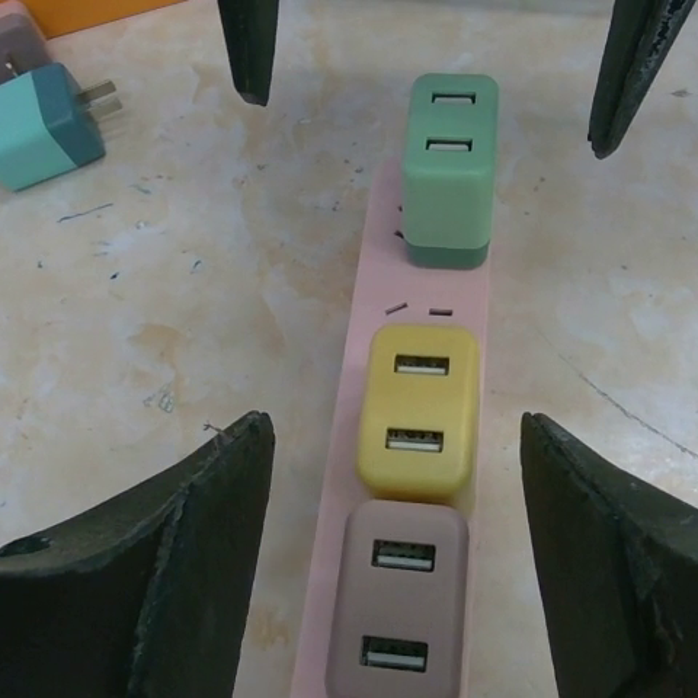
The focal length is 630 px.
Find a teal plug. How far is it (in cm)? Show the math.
Location: (35, 117)
Opposite edges: (26, 73), (65, 171)
Span in pixels = √((65 - 26)² + (171 - 73)²) = 105 px
True span ≈ 4.4 cm
Distance from the camera = focal length · true span / span in pixels = 630 · 4.4 / 105 = 26.4 cm
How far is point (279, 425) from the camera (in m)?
0.220
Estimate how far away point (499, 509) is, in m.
0.200
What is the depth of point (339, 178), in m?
0.264
